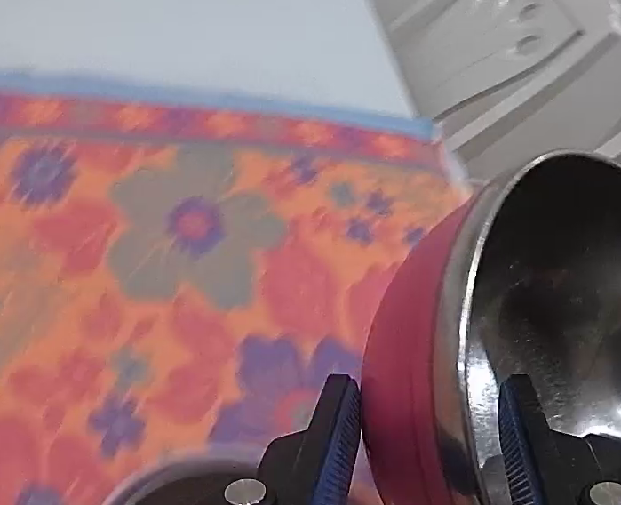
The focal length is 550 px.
Is there a red bowl in view? Return JSON. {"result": true}
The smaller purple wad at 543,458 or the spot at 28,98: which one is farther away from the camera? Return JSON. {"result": null}
what depth is the spot at 108,128 at
Give it in centimeters. Return JSON. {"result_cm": 38.3}
What is the distance between the camera and the spot at 135,84? Give it in centimeters. Return JSON. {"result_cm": 42.1}
